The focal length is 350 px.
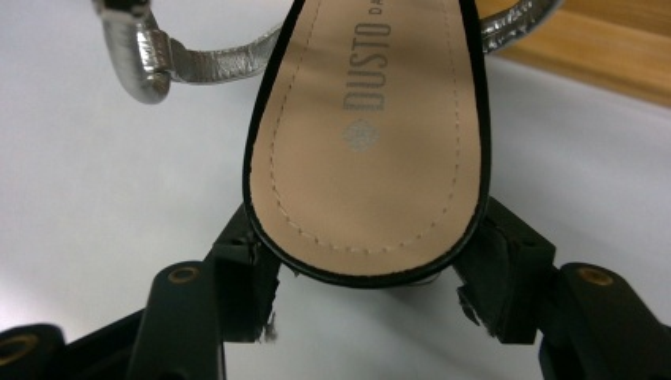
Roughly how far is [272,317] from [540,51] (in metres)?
0.14

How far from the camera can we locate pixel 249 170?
75mm

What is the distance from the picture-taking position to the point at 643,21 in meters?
0.13

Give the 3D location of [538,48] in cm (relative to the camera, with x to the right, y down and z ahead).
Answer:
(7.6, -5.3, 12.7)

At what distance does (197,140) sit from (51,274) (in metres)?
0.09

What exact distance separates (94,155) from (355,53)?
0.14 meters

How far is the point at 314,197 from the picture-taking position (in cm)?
7.1

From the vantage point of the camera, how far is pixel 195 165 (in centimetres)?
15.0

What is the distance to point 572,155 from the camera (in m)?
0.13

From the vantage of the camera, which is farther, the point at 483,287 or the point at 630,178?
the point at 630,178

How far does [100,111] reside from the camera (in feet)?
0.54

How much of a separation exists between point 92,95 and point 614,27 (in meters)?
0.23

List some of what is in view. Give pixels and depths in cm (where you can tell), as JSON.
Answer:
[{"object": "silver ankle strap", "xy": [157, 60]}, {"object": "sandal", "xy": [367, 143], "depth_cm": 7.4}]

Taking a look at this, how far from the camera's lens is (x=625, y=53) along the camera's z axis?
0.397 ft

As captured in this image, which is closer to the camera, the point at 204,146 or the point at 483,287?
the point at 483,287

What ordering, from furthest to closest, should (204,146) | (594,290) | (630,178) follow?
(204,146), (630,178), (594,290)

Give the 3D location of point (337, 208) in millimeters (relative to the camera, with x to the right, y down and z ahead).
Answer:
(1, 4, 70)

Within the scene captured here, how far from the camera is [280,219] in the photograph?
0.07 m
